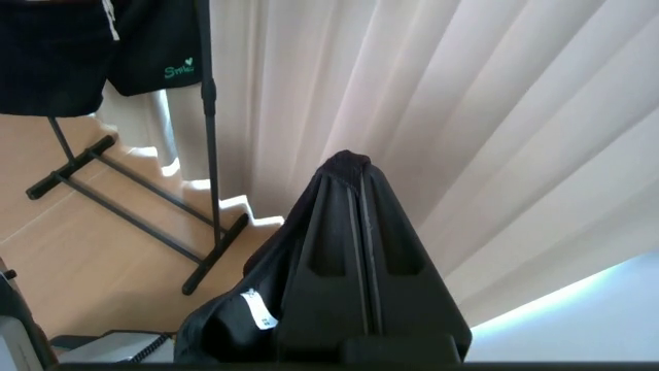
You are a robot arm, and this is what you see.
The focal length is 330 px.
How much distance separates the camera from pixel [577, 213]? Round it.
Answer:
74 centimeters.
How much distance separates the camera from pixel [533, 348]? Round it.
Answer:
90 centimeters.
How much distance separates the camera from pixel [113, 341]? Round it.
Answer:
90 centimeters.
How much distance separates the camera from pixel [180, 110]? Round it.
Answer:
118 centimeters.
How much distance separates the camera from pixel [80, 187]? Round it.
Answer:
138 centimeters.
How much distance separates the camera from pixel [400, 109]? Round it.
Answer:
78 centimeters.
